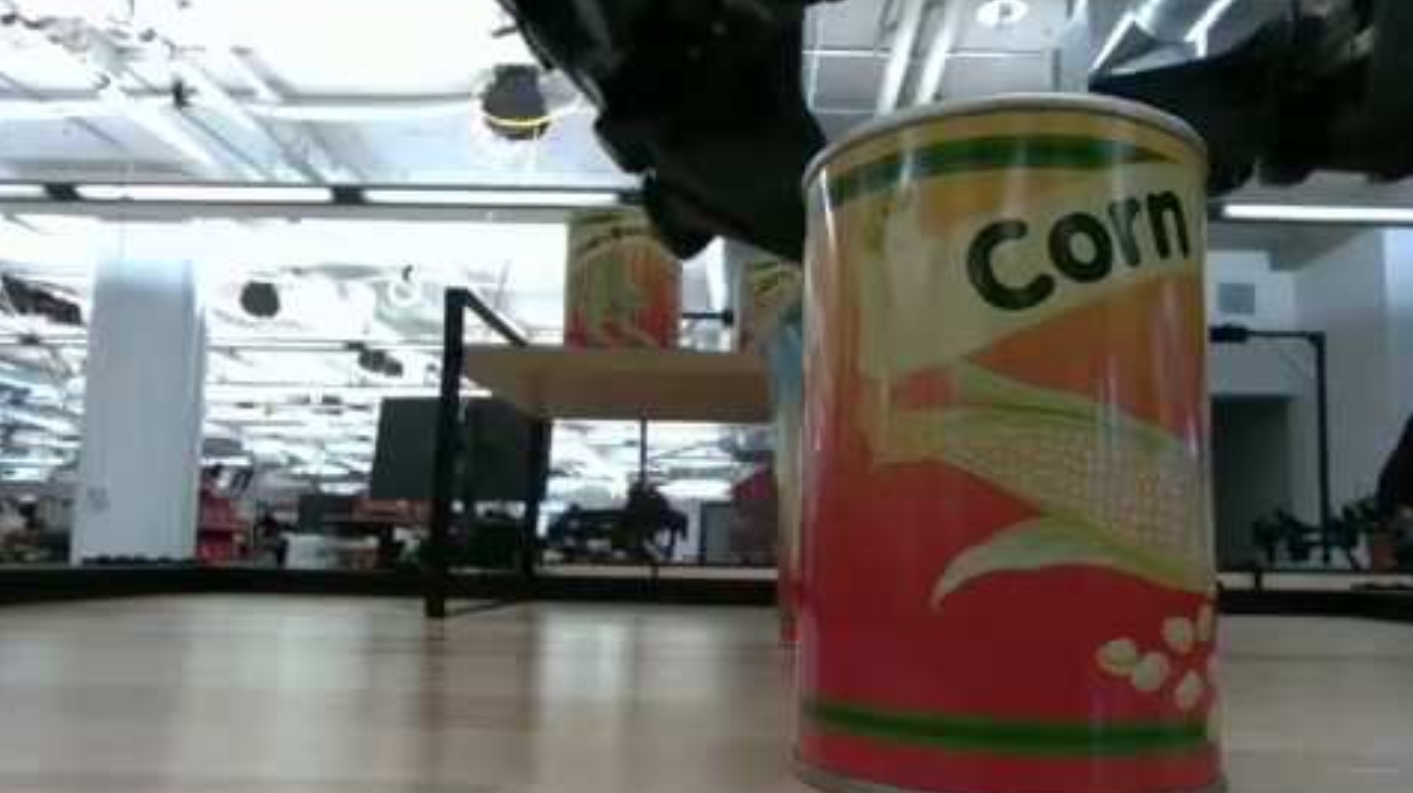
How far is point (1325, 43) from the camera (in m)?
0.402
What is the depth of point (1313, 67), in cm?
39.8
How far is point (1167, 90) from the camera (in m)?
0.426
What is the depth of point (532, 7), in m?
0.303
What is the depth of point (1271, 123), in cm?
40.2
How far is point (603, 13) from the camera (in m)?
0.227
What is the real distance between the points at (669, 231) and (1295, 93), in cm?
26.6
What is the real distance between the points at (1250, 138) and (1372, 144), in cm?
5.6
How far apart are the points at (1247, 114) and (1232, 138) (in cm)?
1.1
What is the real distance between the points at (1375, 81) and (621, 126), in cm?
26.6
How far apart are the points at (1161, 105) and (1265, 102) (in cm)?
4.1
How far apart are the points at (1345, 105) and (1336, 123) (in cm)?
1.0
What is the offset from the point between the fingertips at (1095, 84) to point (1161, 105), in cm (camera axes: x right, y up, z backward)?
2.4, -1.4, 1.3
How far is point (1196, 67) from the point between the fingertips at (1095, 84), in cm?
4.2
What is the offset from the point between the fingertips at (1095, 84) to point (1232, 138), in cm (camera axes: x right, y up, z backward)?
5.1, -3.2, 2.3
